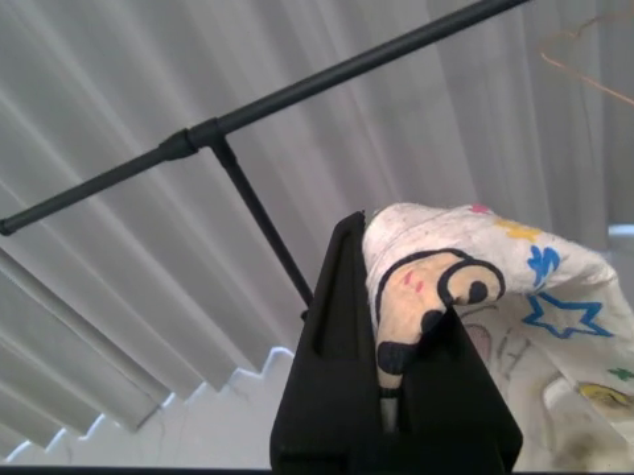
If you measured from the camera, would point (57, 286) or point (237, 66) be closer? point (237, 66)
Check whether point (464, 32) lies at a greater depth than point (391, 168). No.
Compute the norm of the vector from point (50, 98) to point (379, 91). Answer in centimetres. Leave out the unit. 83.2
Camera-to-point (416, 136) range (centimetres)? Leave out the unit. 124.4
